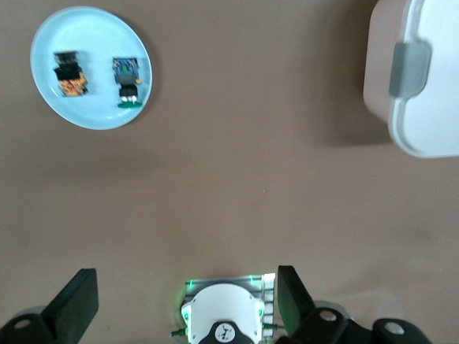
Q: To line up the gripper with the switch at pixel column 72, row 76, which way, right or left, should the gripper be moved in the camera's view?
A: Left
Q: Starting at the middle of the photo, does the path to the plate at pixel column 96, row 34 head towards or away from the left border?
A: Towards
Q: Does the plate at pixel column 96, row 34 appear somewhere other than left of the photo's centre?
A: No
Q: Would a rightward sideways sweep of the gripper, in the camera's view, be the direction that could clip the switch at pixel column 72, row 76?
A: No
